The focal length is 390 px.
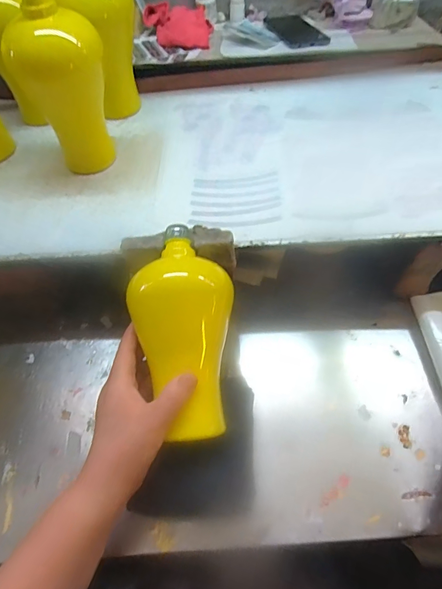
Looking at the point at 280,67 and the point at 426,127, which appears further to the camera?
the point at 280,67

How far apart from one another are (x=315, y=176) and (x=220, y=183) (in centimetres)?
12.2

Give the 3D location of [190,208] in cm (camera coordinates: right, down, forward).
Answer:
(-3.8, -10.6, 48.1)

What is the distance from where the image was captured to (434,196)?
45.6 centimetres

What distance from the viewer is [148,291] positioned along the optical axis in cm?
37.2

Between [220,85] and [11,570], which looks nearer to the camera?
[11,570]

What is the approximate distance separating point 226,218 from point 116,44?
11.75 inches

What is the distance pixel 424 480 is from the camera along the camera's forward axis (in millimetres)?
411

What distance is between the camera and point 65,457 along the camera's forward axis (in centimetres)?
43.7

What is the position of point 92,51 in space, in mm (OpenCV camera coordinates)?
(-144, -272, 435)

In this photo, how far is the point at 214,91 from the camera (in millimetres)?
640

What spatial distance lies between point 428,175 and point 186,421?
1.355ft

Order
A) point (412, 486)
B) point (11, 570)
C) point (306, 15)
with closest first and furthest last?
1. point (11, 570)
2. point (412, 486)
3. point (306, 15)

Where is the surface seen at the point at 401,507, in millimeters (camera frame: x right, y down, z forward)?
(185, 219, 393)

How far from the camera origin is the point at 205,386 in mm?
365

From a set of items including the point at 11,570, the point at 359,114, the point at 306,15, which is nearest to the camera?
the point at 11,570

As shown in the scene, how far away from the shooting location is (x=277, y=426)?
93.1 centimetres

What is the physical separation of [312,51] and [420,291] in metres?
0.460

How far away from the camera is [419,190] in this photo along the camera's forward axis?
465mm

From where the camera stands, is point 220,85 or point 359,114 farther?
point 220,85

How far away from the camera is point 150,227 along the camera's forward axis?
0.465 metres

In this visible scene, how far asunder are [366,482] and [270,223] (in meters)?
0.304
